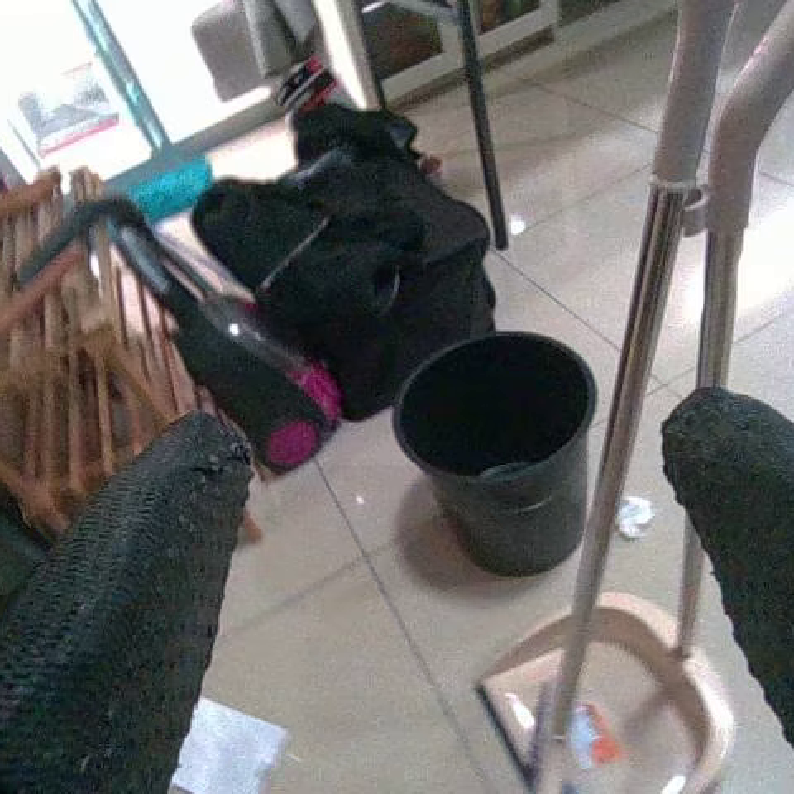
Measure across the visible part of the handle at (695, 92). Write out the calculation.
Real size ≈ 2.0 cm
Edge pixels: (668, 88), (714, 96)
Size in pixels = sqrt((714 - 668)^2 + (96 - 88)^2) = 47 px
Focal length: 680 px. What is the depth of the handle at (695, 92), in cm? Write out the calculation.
Depth = focal length * real size / size in pixels = 680 * 2.0 / 47 = 28.9 cm
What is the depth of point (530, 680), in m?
0.846
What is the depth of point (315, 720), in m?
0.881
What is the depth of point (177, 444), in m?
0.084
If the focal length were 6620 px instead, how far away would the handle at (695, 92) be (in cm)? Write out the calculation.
Depth = focal length * real size / size in pixels = 6620 * 2.0 / 47 = 281.7 cm
